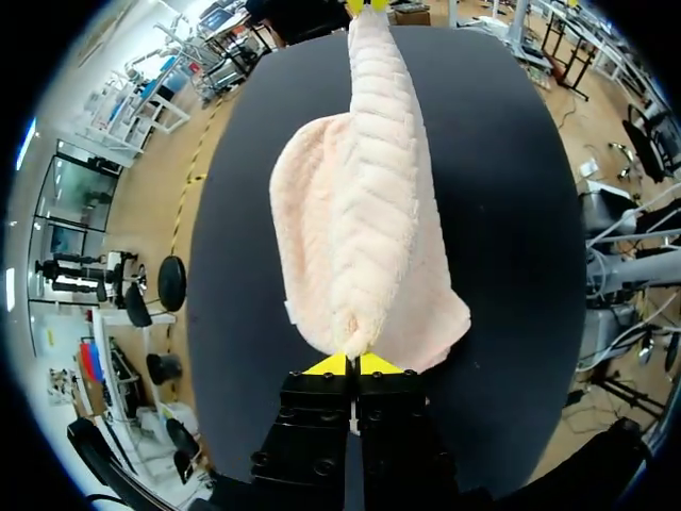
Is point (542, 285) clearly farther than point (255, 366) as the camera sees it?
No

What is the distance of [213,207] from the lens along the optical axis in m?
0.355

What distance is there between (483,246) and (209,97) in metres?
2.762

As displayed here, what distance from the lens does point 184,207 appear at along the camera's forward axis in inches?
55.49

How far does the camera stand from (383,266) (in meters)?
0.107

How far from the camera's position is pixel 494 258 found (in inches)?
9.17

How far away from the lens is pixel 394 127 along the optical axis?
0.109 meters

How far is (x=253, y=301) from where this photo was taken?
1.005 ft

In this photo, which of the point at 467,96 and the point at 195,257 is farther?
the point at 195,257

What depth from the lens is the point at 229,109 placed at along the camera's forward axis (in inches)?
56.85

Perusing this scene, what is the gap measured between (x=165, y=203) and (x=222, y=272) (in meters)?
2.005

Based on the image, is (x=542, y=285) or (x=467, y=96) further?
(x=467, y=96)

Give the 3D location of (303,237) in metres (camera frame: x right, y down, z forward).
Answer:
(-0.049, -0.028, 0.241)

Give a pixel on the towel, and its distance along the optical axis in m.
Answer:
[362,224], 0.111 m

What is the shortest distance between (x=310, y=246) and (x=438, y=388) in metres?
0.229

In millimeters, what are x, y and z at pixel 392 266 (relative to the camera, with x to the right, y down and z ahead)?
(20, 2, 106)

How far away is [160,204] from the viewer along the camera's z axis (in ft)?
5.111

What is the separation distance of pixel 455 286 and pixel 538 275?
12.3 cm
